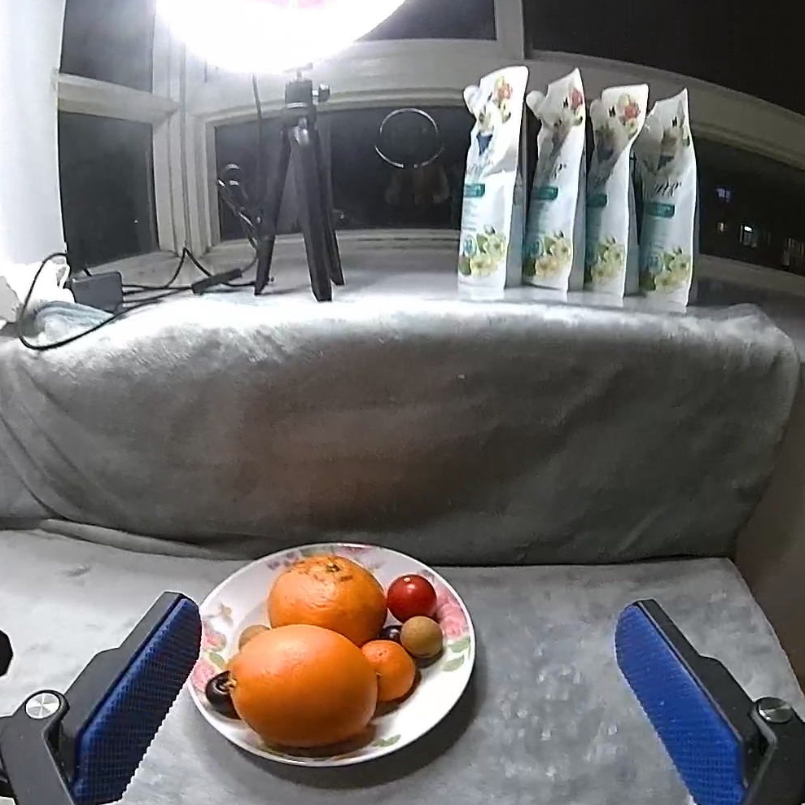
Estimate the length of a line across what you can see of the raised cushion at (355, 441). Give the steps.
Physical size ≈ 17.8 cm
Edge pixels: (352, 538), (360, 298)
Apparent size = √((360 - 352)² + (538 - 298)²) = 240 px
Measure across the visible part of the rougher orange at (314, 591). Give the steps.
Physical size ≈ 7.2 cm
Edge pixels: (273, 582), (386, 609)
Apparent size = √((386 - 273)² + (609 - 582)²) = 116 px
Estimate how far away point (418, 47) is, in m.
0.770
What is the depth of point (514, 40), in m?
0.743
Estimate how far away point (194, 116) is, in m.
0.853
